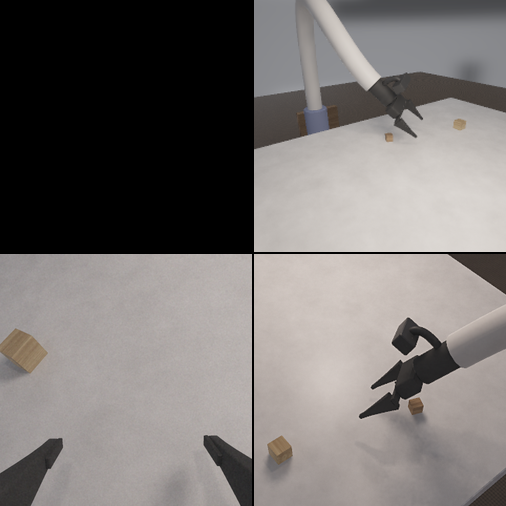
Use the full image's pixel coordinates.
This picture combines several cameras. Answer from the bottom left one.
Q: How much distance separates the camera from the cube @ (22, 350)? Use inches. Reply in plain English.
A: Relative to the camera, the cube @ (22, 350) sits at a depth of 8.7 inches.
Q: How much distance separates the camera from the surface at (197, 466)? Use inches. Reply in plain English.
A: Relative to the camera, the surface at (197, 466) sits at a depth of 5.8 inches.
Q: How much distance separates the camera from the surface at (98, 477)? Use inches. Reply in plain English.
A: Relative to the camera, the surface at (98, 477) sits at a depth of 6.4 inches.
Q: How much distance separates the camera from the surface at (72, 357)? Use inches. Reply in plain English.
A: Relative to the camera, the surface at (72, 357) sits at a depth of 9.1 inches.
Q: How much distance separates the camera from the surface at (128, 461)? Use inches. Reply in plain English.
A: Relative to the camera, the surface at (128, 461) sits at a depth of 6.4 inches.
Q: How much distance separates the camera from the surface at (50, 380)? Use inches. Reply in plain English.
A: Relative to the camera, the surface at (50, 380) sits at a depth of 8.8 inches.
